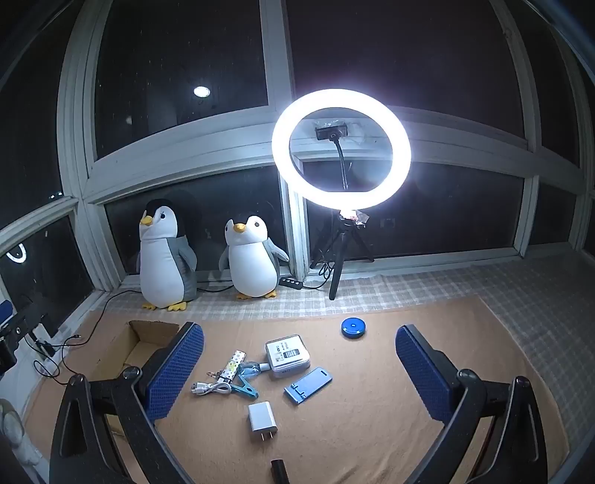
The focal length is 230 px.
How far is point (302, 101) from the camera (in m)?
0.315
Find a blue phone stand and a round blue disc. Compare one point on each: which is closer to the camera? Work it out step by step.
Blue phone stand: at (308, 384), depth ~ 34.1 cm
Round blue disc: at (353, 328), depth ~ 43.9 cm
Comparison: 34.1 < 43.9
Closer to the camera: blue phone stand
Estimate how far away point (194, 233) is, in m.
0.640
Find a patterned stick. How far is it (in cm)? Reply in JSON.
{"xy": [234, 366], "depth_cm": 37.6}
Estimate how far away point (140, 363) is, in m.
0.371
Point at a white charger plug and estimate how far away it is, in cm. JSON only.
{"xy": [263, 416], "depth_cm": 27.4}
